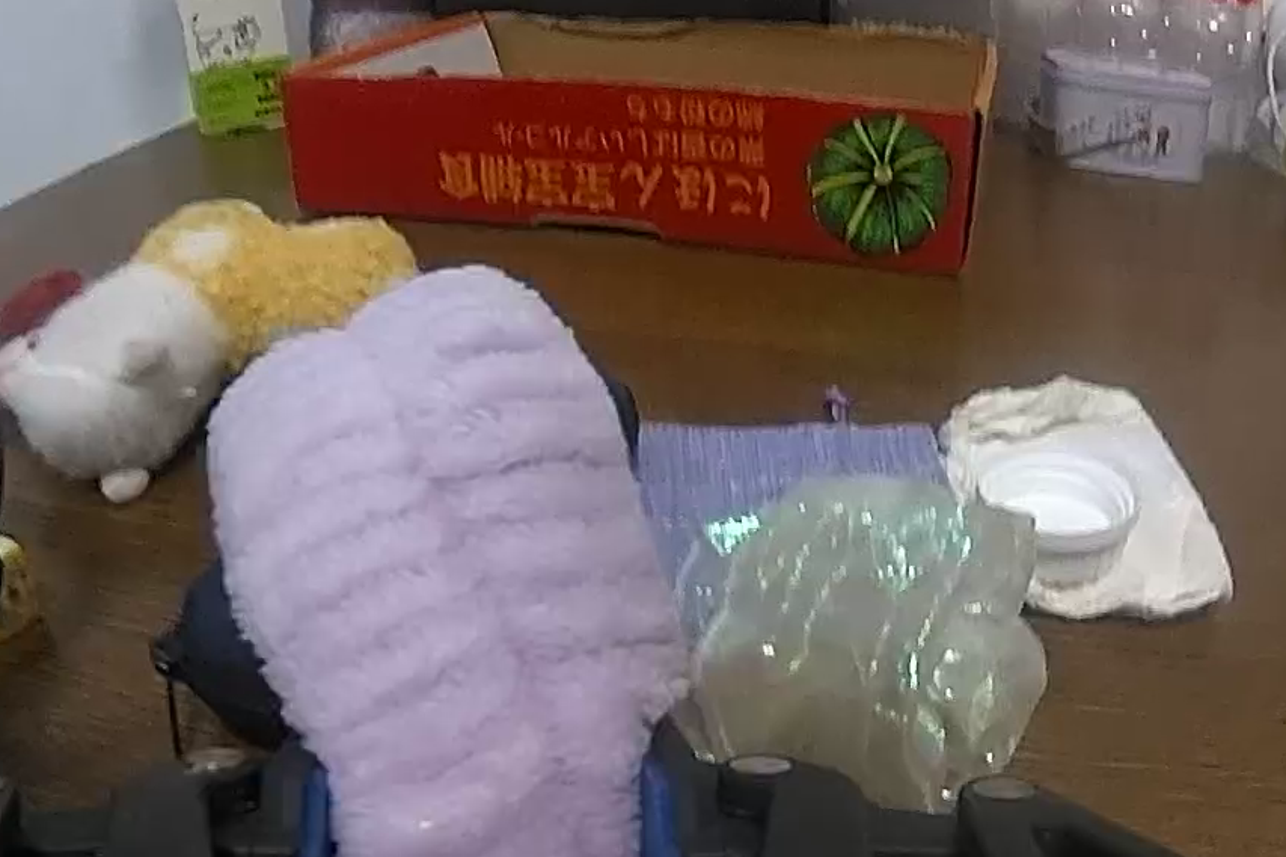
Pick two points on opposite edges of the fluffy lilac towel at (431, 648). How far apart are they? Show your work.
Physical size ~ 4.5 cm
Edge pixels: (276, 687), (668, 590)
Apparent size = sqrt((668 - 276)**2 + (687 - 590)**2) = 404 px
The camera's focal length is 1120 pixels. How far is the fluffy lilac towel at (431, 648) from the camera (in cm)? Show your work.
Depth = focal length * physical size / apparent size = 1120 * 4.5 / 404 = 12.5 cm
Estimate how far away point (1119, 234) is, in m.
0.474
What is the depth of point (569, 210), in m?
0.488
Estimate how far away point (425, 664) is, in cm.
11.0
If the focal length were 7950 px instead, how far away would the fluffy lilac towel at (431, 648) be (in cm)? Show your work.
Depth = focal length * physical size / apparent size = 7950 * 4.5 / 404 = 88.6 cm
